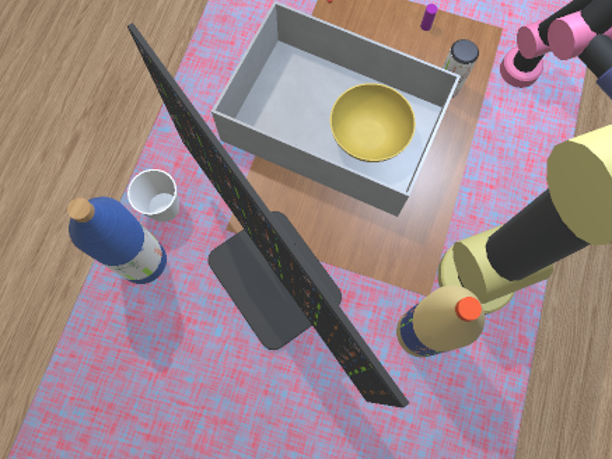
Out of the point at (517, 269) and the monitor at pixel (249, 266), which is closer in?

the point at (517, 269)

Is the can at pixel (461, 60) at a shallower depth than the bottle at pixel (441, 322)? Yes or no?

no

Is the point at (144, 195) further away from the camera than the point at (588, 118)? Yes or no?

no

Which of the point at (364, 119) and the point at (385, 442) is the camera farther from?

the point at (364, 119)

need distance the bottle at pixel (441, 322) to the monitor at pixel (249, 266)
Use mm. No need to be exact.

402mm

What distance is there between the point at (385, 442) and the can at pixel (461, 60) (mm)? No need to be exact.

692mm

Looking at this photo, what's the depth of the point at (143, 259) (mm)? No need to be exact.

922mm

camera to the point at (458, 280) distance pls
Use mm. No need to be exact.

1002mm

